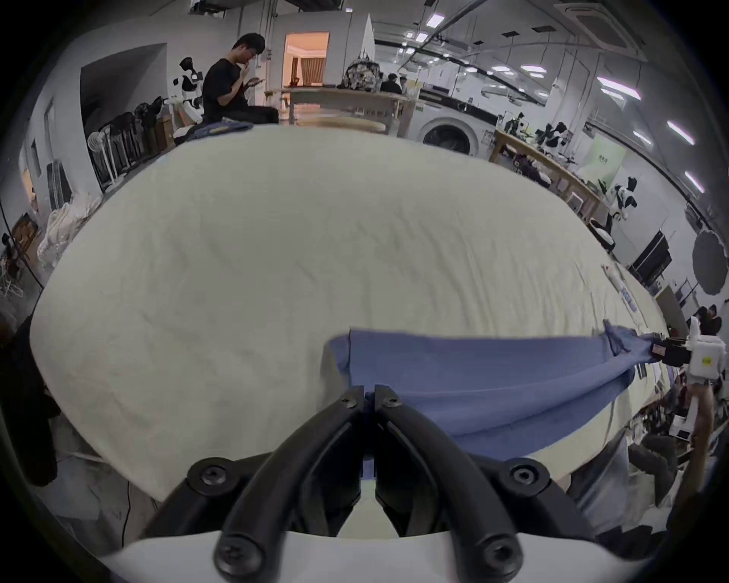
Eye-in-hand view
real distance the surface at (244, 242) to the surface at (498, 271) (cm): 40
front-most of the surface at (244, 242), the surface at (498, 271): surface at (244, 242)
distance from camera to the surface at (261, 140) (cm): 55
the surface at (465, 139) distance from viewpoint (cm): 116
